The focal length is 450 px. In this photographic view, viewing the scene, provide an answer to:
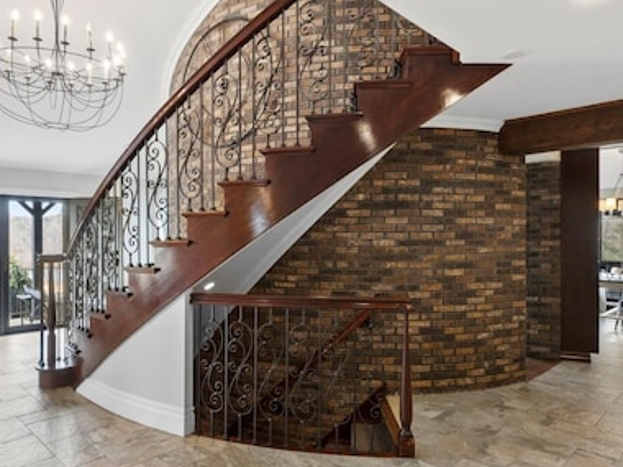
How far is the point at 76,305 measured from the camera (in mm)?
4406

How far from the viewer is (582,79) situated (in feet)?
11.0

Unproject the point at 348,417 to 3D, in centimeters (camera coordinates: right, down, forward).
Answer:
(35, 179, 441)

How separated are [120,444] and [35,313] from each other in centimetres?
529

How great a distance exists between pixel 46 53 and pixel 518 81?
4.53 metres

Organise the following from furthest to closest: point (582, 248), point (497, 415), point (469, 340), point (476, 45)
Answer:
point (582, 248) > point (469, 340) > point (497, 415) > point (476, 45)

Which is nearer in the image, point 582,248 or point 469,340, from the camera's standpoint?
point 469,340

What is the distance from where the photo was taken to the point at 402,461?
9.62ft

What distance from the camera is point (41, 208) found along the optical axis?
23.4ft

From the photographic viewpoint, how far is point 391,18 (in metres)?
3.61

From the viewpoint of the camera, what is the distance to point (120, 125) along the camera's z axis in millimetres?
5992

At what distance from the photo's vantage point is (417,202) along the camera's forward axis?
4.34 meters

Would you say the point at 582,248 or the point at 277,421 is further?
the point at 582,248

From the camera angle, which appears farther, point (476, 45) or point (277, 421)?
point (277, 421)

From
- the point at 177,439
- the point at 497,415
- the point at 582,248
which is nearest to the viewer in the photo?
the point at 177,439

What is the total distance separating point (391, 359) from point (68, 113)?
4.89 metres

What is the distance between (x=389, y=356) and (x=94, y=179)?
576 centimetres

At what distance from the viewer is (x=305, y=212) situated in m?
3.54

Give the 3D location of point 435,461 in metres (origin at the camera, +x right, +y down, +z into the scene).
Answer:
(0.79, 1.47, 2.95)

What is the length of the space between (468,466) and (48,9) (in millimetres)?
5232

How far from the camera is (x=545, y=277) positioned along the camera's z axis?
574 centimetres

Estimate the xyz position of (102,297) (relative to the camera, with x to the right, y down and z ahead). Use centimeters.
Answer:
(-194, 59, 407)

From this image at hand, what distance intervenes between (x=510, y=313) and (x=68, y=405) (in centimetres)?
428
